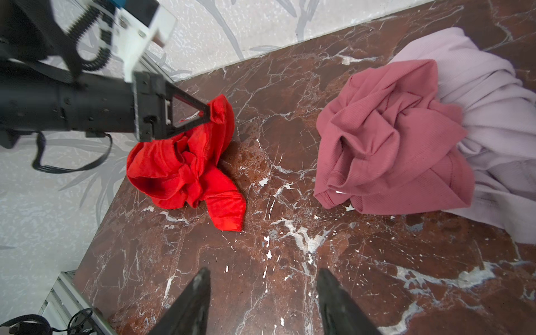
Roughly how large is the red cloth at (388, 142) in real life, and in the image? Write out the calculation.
Physical span ≈ 18.2 cm
Edges: (380, 67), (397, 213)
Span in the image = √((397 - 380)² + (213 - 67)²) = 147 px
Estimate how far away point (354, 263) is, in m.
0.247
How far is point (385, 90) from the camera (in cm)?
23.1
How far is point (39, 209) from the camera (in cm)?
54.1
